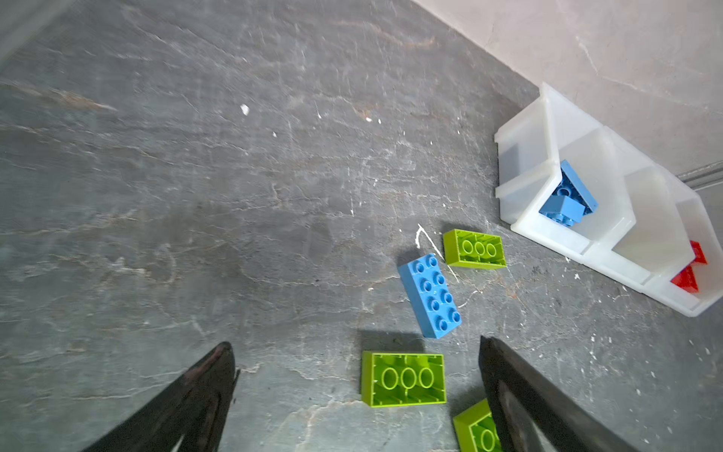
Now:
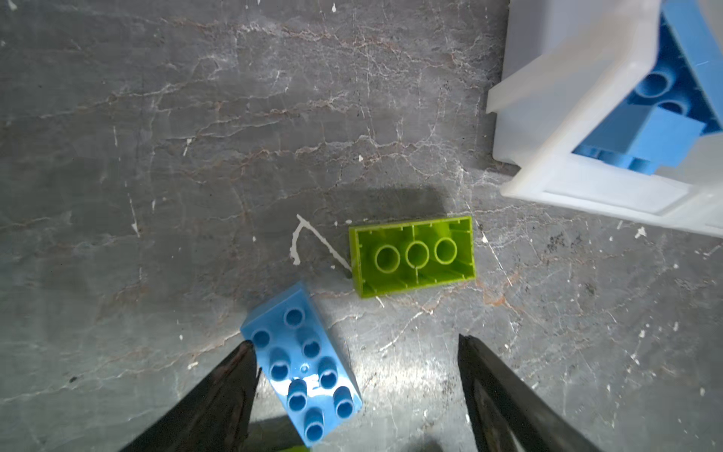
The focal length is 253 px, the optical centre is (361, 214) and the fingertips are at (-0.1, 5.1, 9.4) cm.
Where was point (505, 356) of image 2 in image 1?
[522, 330]
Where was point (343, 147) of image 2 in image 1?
[437, 198]
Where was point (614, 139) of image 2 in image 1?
[553, 208]
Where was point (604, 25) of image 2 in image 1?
[542, 166]
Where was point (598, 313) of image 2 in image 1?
[565, 318]
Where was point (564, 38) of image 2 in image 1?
[528, 169]
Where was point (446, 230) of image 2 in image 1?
[490, 240]
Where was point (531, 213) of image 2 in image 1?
[521, 251]
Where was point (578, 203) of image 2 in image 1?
[545, 240]
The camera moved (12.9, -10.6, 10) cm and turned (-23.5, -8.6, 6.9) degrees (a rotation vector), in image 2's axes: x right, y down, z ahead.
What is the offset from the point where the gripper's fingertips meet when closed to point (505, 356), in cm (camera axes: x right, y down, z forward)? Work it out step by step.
Same point in image 1: (522, 330)
Lens distortion: small
Corrected for the turn = (522, 330) rotated by (23.5, 8.6, -6.9) degrees = (572, 203)
Disparity in y = 203 - 356 = -153 px
Pixels from centre = 203 - 214 = -11 px
Depth = (focal length * move down - pixels from centre * move ahead) / disparity = (253 * (-10.6) - (-11) * 10) / (-153) = (-2681.8 - (-110)) / (-153) = -2571.8 / (-153) = 16.8 cm
Right of the camera: about 9.6 cm
Down from the camera: about 8.8 cm
Offset = (right, down, depth) - fingertips = (9.6, 8.8, 16.8) - (-0.1, 5.1, 9.4) = (9.7, 3.7, 7.4) cm
Between the fingers? no
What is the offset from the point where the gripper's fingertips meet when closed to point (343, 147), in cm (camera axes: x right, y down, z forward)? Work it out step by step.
Same point in image 1: (437, 198)
Lens distortion: small
Corrected for the turn = (437, 198) rotated by (23.5, 8.6, -6.9) degrees = (485, 65)
Disparity in x = 485 - 343 = 142 px
Pixels from centre = 485 - 361 = 124 px
Depth = (focal length * move right - pixels from centre * move ahead) / disparity = (253 * 12.9 - 124 * 10) / 142 = (3263.7 - 1240) / 142 = 2023.7 / 142 = 14.3 cm
Right of the camera: about -1.0 cm
Down from the camera: about -3.5 cm
Offset = (right, down, depth) - fingertips = (-1.0, -3.5, 14.3) - (-0.1, 5.1, 9.4) = (-0.9, -8.6, 4.9) cm
Between the fingers? no
